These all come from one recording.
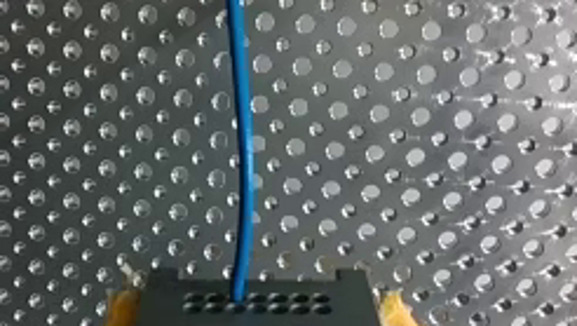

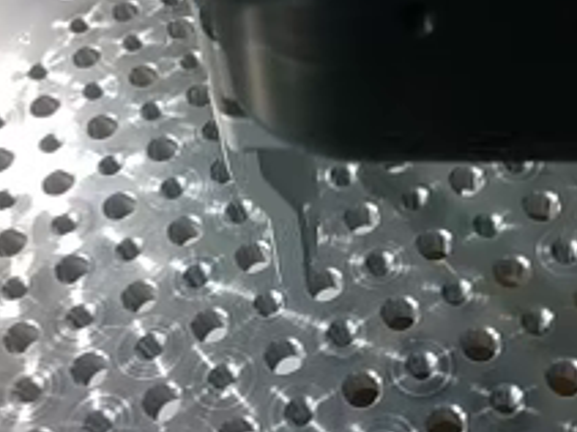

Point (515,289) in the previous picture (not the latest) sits 14 inches from the camera.
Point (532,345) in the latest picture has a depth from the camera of 7 inches.
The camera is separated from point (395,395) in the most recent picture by 7 inches.
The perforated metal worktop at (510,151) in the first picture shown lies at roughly 14 inches from the camera.
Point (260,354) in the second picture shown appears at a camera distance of 8 inches.
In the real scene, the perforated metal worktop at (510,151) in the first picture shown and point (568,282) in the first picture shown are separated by 3 inches, point to point.
